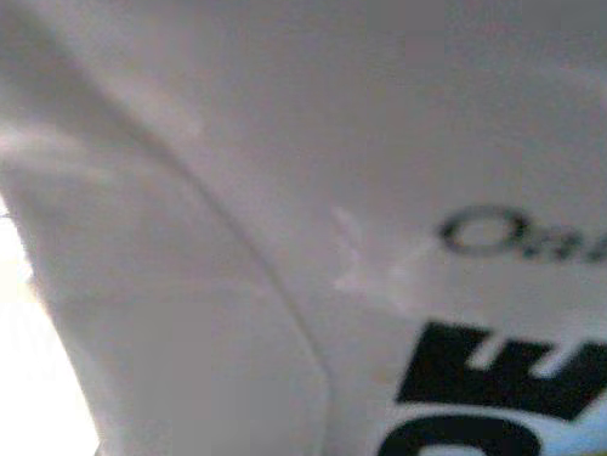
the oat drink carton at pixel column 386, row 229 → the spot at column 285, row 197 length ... 0.011 meters
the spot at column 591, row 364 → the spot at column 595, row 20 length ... 0.033 meters
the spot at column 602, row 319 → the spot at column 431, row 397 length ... 0.019 meters
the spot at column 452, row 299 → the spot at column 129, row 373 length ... 0.039 meters
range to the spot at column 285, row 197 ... 0.051 meters
